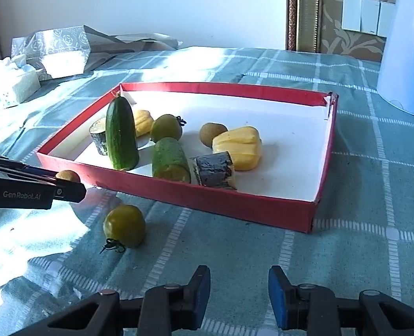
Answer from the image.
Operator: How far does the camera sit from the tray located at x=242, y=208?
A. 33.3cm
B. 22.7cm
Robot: B.
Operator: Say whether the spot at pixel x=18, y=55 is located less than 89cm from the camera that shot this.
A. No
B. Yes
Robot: B.
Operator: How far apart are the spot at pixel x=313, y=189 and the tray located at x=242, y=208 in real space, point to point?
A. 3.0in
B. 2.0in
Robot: A.
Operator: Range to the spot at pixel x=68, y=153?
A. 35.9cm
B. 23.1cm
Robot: A.
